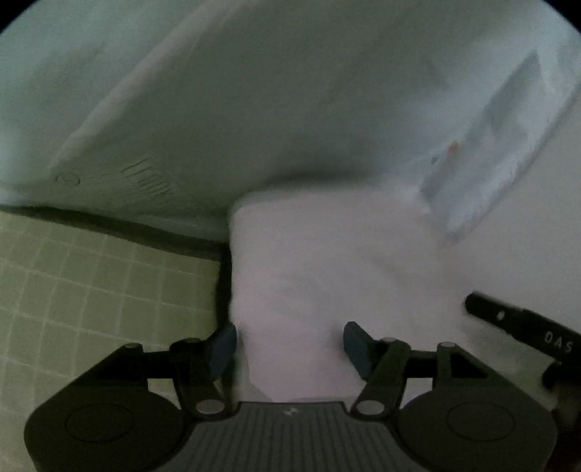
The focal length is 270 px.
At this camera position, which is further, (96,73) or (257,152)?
(257,152)

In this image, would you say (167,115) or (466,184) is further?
(466,184)

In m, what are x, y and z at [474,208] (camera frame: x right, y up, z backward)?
(0.206, 0.062, -0.249)

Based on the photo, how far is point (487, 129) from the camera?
7.14 inches

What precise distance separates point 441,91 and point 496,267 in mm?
201

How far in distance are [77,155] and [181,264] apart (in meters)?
0.156

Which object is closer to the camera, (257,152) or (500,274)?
(257,152)

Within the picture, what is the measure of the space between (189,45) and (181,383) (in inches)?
6.41

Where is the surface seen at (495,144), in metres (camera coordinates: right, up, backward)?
(0.208, 0.120, -0.196)

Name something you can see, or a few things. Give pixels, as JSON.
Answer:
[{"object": "pale pink cloth", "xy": [305, 276]}]

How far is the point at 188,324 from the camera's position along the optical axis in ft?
0.767

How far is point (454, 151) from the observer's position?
20.5cm

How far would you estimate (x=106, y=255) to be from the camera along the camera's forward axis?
8.90 inches

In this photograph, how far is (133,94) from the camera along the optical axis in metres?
0.121

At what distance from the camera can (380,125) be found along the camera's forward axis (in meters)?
0.176

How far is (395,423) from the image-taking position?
54 millimetres

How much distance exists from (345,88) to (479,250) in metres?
0.232

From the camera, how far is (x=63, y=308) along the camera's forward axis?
171mm
